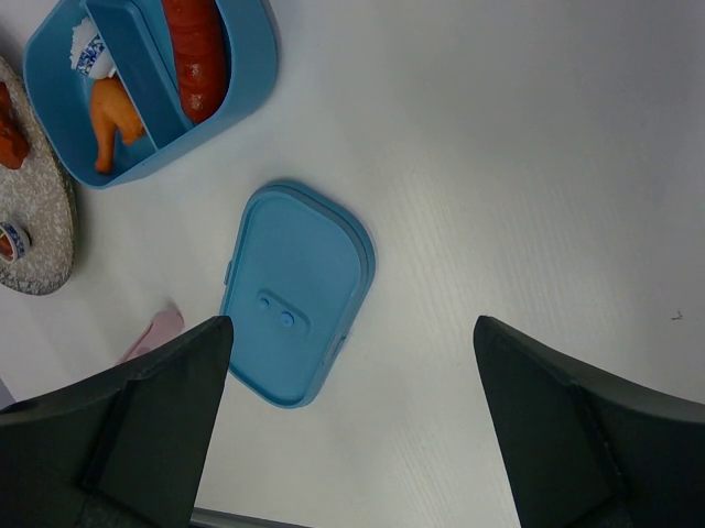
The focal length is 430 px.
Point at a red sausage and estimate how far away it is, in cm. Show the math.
Pixel: (192, 19)
Opposite edges: (175, 62), (224, 53)
Size in pixels = sqrt((224 - 175)^2 + (62 - 53)^2) = 50 px
Physical size: about 2.8 cm
Distance from the camera = focal length * physical size / size in pixels = 430 * 2.8 / 50 = 24.1 cm
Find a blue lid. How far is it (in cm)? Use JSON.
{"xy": [302, 264], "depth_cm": 28.9}
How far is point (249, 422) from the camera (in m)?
0.399
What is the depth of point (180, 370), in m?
0.106
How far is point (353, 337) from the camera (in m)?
0.301
